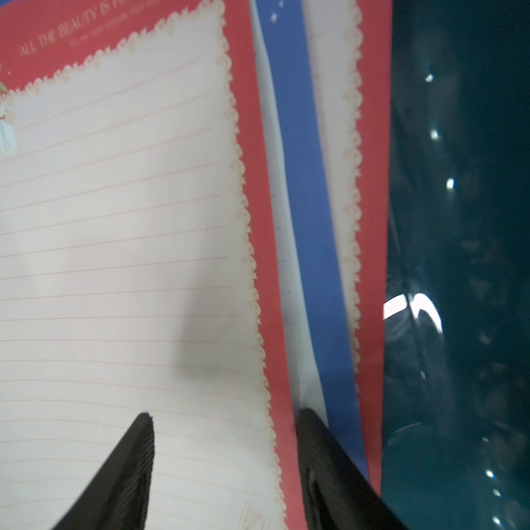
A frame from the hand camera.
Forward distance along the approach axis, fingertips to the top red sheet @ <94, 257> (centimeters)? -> 3.8 cm.
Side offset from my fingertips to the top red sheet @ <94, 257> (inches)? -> Left: 1.9 in.
